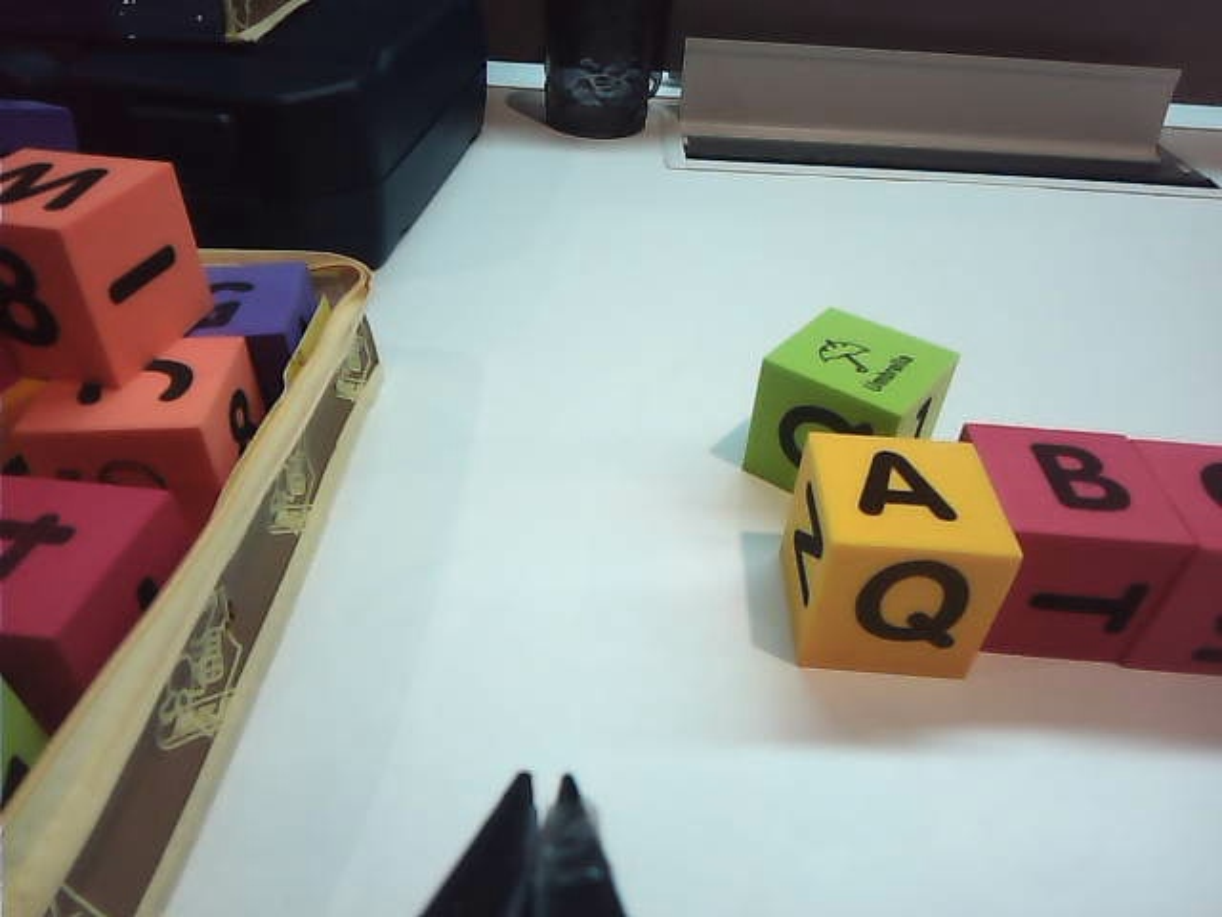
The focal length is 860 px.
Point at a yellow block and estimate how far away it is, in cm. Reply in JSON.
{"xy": [902, 554], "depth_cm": 22.9}
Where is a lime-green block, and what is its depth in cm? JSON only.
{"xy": [850, 373], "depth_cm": 29.5}
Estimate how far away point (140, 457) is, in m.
0.249
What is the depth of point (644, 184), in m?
0.553
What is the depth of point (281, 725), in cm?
23.3
